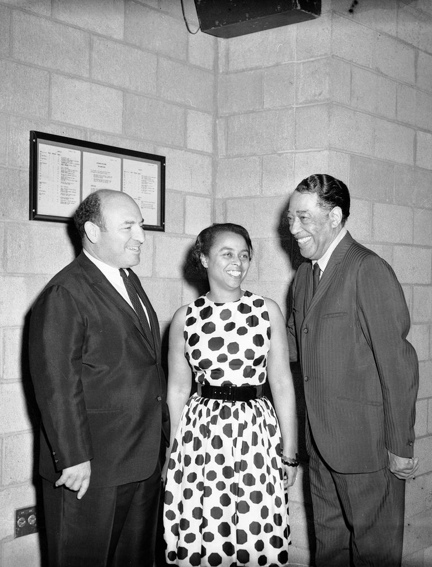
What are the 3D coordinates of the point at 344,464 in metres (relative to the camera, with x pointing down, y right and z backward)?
(0.67, 0.48, -2.51)

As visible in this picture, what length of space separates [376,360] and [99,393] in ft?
3.23

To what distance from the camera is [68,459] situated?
222 centimetres

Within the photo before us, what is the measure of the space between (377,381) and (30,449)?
1511 millimetres

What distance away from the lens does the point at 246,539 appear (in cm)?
262

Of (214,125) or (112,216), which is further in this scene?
(214,125)

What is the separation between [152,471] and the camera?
8.19 ft

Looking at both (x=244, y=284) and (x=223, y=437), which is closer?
(x=223, y=437)

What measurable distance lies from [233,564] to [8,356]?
1.24 m

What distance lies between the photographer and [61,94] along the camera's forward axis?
9.93ft

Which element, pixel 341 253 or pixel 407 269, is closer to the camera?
pixel 341 253

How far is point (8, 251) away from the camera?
9.27ft

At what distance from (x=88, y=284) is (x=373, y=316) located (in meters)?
1.02

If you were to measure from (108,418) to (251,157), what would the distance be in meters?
1.78

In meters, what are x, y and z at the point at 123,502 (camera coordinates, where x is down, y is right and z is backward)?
(0.79, -0.33, -2.45)

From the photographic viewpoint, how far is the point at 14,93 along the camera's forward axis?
2.84m

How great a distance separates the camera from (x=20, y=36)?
2861 mm

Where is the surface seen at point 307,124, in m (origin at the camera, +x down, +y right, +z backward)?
(-0.79, 0.46, -3.38)

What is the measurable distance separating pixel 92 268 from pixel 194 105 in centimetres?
154

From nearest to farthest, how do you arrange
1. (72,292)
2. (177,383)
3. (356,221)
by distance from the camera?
(72,292), (177,383), (356,221)

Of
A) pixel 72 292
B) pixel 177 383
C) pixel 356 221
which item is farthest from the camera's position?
pixel 356 221

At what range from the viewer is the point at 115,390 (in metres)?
2.39

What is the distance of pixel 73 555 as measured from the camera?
2334 millimetres
